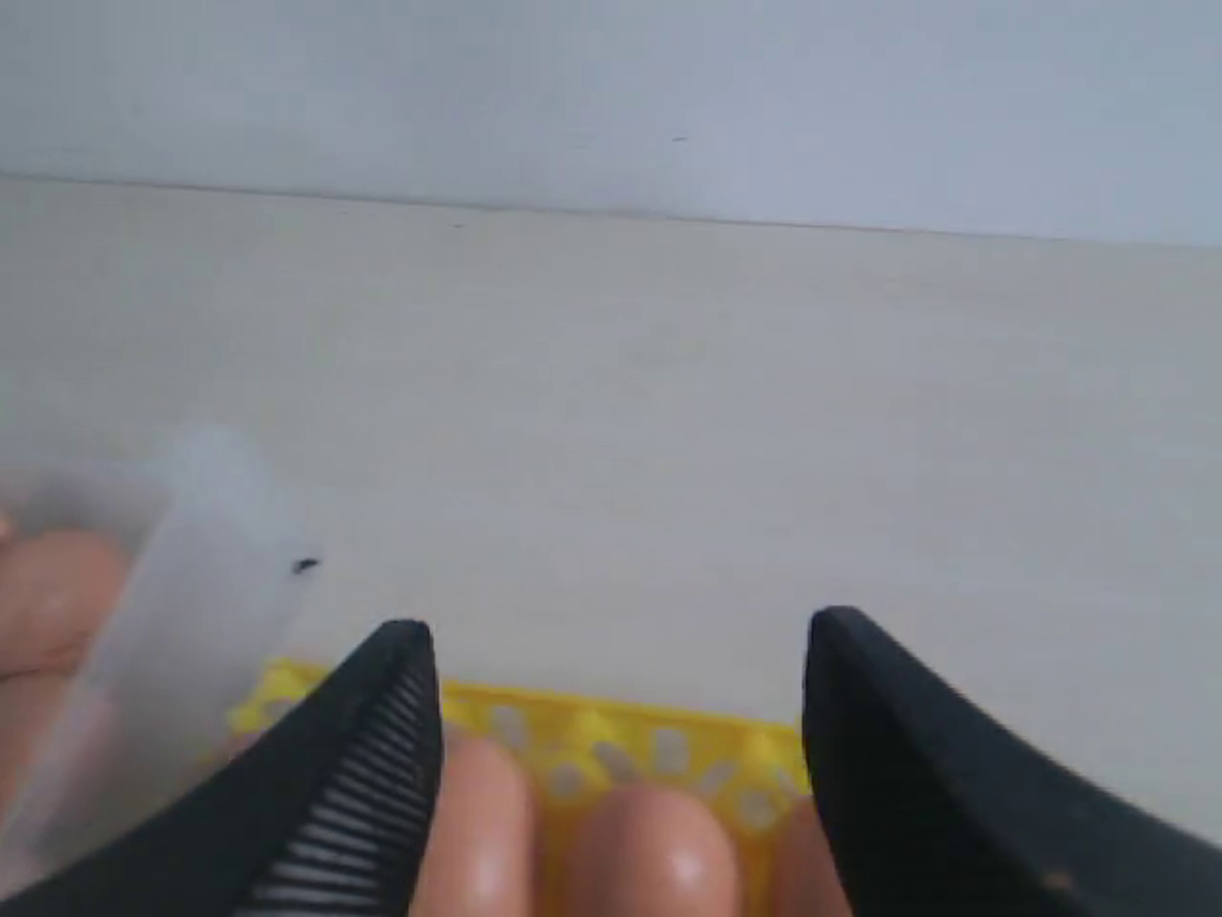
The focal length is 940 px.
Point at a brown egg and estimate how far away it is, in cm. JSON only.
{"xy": [655, 854], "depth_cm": 20.4}
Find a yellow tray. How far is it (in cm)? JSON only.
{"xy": [583, 746], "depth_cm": 26.5}
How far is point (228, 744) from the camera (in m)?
0.29
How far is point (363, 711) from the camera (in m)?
0.09
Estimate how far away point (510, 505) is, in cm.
35.1
